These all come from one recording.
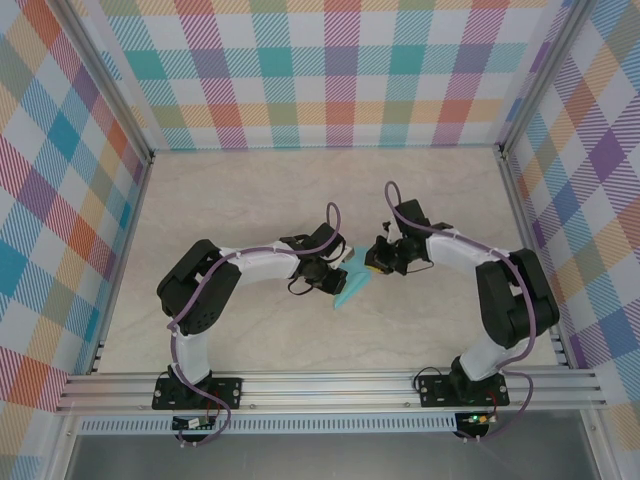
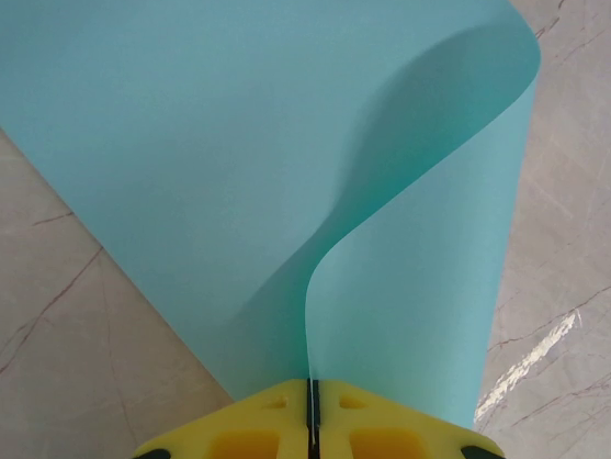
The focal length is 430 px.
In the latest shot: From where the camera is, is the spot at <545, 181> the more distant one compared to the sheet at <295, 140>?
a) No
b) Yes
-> b
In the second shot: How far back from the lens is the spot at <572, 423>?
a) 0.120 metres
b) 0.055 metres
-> a
